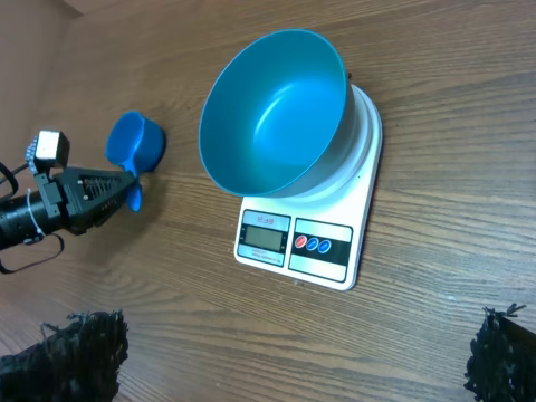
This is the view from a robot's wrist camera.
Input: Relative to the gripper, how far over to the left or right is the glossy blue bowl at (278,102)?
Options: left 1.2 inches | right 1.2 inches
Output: left 1.2 inches
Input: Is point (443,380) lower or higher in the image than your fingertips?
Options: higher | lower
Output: lower
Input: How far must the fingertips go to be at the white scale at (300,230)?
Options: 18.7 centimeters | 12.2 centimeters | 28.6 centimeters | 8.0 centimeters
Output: 28.6 centimeters
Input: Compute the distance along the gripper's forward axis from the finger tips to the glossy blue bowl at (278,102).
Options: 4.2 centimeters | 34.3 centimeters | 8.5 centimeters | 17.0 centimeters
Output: 34.3 centimeters
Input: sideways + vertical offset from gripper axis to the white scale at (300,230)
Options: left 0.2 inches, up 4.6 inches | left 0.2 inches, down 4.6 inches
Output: left 0.2 inches, down 4.6 inches
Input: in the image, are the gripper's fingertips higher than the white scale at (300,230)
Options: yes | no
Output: no
